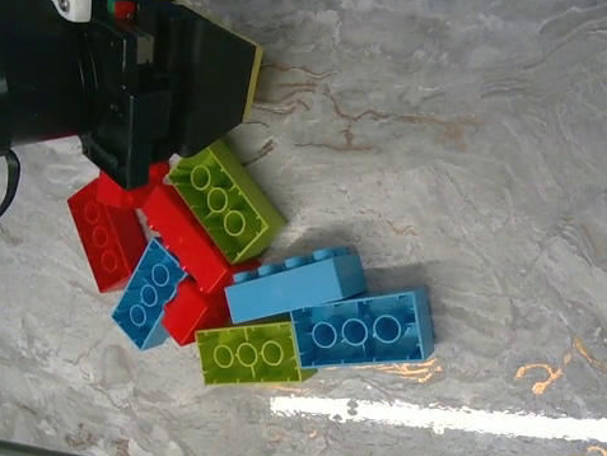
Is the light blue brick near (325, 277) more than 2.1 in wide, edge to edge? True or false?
false
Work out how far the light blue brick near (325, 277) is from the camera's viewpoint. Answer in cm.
22.6 cm
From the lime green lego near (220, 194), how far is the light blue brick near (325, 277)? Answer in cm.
7.9 cm
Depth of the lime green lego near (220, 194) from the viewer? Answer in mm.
263 mm
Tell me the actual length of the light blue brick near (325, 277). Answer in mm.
68 mm
